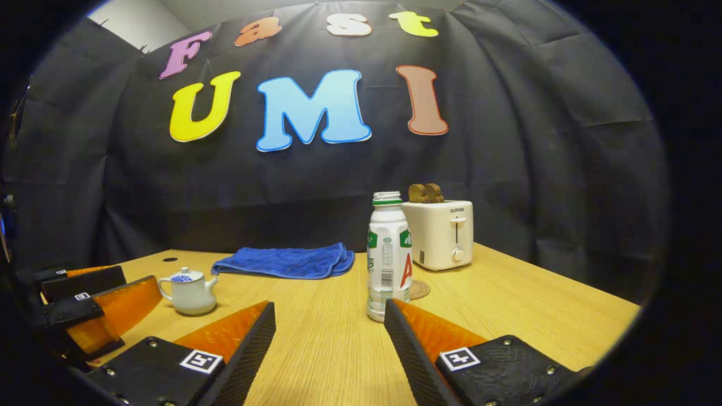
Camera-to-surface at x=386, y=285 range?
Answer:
roughly 0.279 m
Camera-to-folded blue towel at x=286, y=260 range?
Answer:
roughly 0.510 m
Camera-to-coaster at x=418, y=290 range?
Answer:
roughly 0.382 m
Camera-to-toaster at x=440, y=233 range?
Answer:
roughly 0.467 m
